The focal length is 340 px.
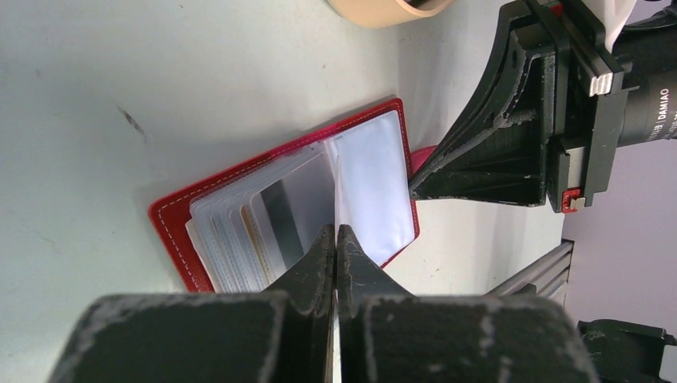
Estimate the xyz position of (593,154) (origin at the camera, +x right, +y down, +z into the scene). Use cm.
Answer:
(11.5, -1.8, 15.5)

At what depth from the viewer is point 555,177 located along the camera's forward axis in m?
0.173

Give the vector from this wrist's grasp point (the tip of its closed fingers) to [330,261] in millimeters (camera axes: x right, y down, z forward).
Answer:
(-1, 3, -46)

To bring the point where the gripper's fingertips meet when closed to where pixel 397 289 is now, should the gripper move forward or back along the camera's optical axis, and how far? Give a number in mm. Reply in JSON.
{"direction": "back", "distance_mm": 67}

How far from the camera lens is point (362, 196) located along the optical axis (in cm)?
18.5

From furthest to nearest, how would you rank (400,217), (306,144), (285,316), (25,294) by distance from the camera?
(400,217) > (306,144) > (25,294) > (285,316)

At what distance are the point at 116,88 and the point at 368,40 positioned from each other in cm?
13.5

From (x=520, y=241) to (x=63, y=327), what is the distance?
44.2cm

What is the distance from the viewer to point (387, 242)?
0.212 metres

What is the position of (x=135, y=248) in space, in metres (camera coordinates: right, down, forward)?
(-0.078, 0.021, 0.130)

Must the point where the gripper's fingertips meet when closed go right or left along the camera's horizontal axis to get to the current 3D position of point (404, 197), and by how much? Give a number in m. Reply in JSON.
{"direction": "right", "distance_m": 0.043}

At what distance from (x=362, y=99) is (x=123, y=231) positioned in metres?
0.139

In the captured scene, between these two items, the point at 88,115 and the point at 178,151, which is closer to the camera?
the point at 88,115

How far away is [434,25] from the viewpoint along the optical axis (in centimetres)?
24.1

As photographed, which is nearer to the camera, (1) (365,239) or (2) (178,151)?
(2) (178,151)

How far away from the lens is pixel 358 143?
0.620 ft

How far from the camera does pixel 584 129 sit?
155 millimetres

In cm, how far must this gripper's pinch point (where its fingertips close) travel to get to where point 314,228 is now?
1.7

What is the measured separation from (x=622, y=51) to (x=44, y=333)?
0.813 feet

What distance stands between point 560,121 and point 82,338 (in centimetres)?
18.1

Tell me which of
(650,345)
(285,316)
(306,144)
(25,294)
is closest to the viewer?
(285,316)

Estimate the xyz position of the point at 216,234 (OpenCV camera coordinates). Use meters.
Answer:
(-0.048, 0.016, 0.134)

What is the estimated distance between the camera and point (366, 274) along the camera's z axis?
0.296 feet

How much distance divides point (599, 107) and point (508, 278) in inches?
12.80

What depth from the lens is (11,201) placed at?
0.104m

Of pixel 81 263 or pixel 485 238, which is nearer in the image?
pixel 81 263

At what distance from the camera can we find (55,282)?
4.50 inches
